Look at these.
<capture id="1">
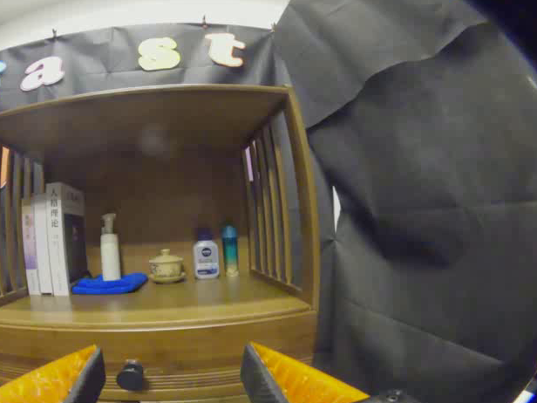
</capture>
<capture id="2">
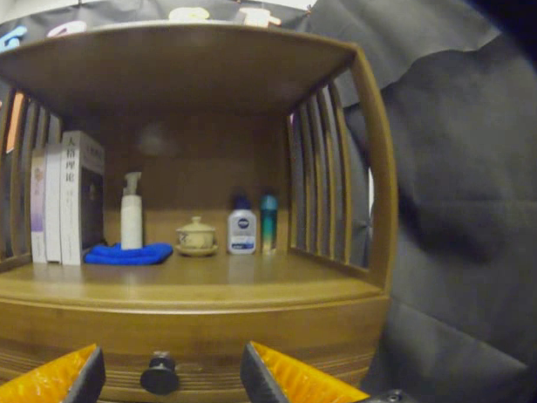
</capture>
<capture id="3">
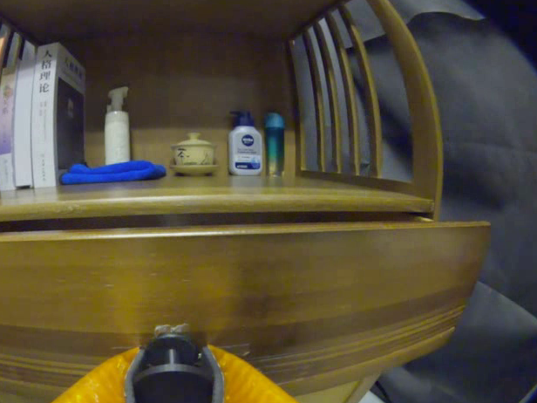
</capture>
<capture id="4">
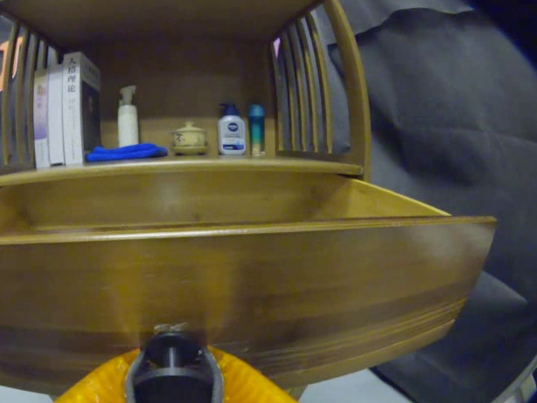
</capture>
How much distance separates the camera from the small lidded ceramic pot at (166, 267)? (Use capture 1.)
0.581 metres
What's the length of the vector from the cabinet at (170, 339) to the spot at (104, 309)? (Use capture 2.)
0.076 metres
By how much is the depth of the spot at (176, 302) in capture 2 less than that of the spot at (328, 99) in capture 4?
0.193 metres
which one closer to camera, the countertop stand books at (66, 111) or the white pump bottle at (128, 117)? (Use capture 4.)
the countertop stand books
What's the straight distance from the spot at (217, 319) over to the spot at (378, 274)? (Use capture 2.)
0.211 metres
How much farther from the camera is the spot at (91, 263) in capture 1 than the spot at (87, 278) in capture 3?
0.482 metres
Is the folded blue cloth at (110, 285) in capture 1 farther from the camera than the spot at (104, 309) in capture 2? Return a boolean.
true
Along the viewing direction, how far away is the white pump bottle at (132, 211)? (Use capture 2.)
0.518 metres
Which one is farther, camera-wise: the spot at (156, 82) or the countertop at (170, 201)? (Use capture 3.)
the spot at (156, 82)
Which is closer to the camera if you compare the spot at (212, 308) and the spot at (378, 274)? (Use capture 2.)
the spot at (212, 308)
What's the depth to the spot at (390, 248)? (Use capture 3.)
0.158 metres
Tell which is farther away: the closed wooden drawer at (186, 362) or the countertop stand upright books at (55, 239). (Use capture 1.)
the countertop stand upright books
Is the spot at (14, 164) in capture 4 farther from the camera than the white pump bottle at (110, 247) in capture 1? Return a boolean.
false
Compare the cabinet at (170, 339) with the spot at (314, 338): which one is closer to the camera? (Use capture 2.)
the cabinet at (170, 339)
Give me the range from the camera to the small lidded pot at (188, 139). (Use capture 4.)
0.565 metres
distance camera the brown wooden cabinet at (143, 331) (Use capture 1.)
0.295 metres
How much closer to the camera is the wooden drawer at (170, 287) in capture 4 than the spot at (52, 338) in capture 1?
0.135 metres
